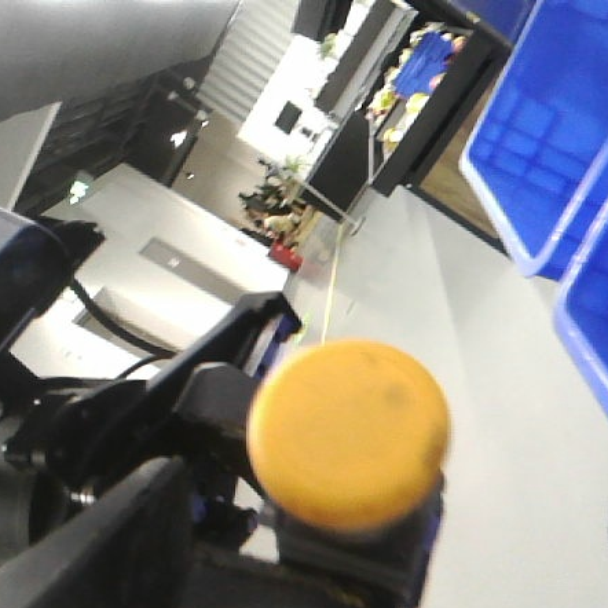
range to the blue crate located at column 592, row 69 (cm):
81.3
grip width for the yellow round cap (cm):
3.6
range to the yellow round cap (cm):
12.4
